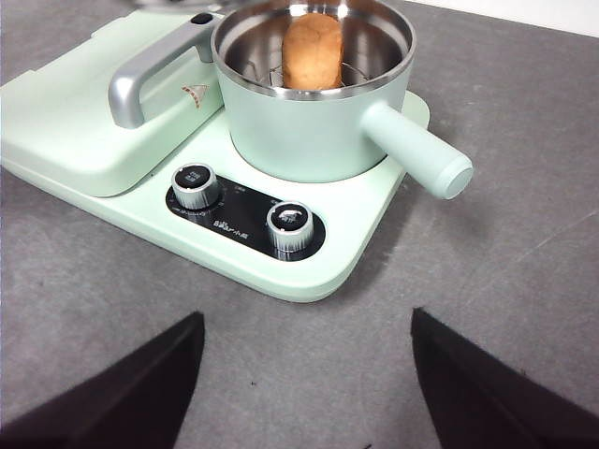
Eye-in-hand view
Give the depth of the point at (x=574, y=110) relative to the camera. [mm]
Approximately 495 mm.
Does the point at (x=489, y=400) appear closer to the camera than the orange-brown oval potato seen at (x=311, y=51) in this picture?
Yes.
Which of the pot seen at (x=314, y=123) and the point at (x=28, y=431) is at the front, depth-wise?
The point at (x=28, y=431).
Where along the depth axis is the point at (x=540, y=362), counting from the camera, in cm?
Approximately 30.7 cm.
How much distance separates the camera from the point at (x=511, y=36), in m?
Approximately 0.605 m.
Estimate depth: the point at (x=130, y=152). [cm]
Approximately 33.2 cm.
